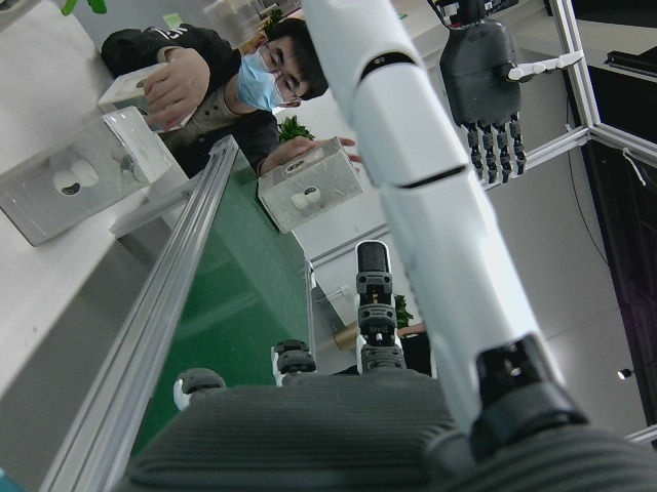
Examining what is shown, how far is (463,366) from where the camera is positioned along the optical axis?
0.087m

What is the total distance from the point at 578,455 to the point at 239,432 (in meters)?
0.057

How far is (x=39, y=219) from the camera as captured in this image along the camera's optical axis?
58.6 centimetres

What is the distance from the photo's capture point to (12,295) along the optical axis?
1.716ft

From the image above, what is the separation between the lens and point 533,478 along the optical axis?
0.069m

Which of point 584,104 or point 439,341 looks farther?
point 584,104

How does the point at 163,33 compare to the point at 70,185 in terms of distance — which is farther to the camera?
the point at 163,33

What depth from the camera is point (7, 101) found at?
2.147 ft

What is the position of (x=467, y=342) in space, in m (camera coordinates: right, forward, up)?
(0.025, 0.088, -0.017)

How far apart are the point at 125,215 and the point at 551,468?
81.8 centimetres

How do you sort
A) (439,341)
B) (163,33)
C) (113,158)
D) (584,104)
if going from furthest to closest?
1. (584,104)
2. (163,33)
3. (113,158)
4. (439,341)

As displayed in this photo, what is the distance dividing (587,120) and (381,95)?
4.862 ft

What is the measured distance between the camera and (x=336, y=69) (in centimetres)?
13.2

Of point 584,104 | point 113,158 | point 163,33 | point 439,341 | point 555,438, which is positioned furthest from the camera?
point 584,104

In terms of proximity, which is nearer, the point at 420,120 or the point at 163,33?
the point at 420,120

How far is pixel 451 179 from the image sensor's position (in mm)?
100

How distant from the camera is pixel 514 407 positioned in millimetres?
78

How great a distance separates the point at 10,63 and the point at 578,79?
4.400ft

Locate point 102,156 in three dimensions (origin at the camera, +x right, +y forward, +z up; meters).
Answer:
(-0.277, 0.579, 0.114)

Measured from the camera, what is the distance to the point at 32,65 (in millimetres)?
764

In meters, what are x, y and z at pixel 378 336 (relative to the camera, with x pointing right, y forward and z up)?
(0.023, 0.222, -0.041)

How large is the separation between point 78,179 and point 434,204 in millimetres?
593
